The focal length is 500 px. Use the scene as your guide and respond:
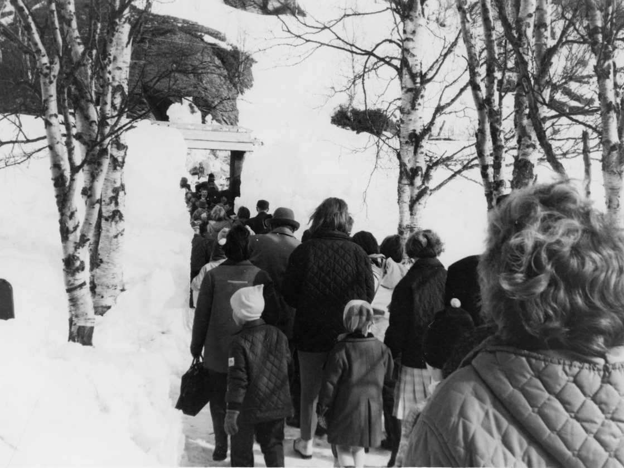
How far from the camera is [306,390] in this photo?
3.81 m

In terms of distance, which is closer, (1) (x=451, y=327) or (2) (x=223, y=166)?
(1) (x=451, y=327)

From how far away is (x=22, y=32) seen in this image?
6.18 meters

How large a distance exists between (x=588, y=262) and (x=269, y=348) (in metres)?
2.37

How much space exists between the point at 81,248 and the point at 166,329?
1845mm

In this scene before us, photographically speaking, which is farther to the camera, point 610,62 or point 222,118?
point 222,118

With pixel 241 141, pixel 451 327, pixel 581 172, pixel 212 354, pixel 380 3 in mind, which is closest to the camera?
pixel 451 327

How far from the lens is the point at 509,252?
1233 mm

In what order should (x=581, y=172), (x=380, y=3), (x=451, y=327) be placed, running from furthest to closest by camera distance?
1. (x=581, y=172)
2. (x=380, y=3)
3. (x=451, y=327)

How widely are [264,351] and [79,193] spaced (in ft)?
35.4

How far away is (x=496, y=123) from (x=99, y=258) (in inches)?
210

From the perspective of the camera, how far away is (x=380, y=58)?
6.76 m

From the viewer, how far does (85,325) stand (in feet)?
16.9

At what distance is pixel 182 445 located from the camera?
13.0ft

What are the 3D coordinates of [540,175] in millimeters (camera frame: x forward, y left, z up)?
(13388, -6140, 1571)

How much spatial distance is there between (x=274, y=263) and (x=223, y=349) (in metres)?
0.98

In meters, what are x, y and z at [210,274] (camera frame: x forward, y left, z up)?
(3.76, 0.76, -0.31)

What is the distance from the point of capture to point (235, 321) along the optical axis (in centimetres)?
353

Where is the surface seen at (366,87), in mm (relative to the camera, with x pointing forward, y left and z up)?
(18435, -2015, 5404)

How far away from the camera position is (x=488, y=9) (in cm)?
435

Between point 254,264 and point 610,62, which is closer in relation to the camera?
point 610,62

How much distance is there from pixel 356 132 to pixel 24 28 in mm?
15172

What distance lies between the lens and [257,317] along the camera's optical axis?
10.7ft
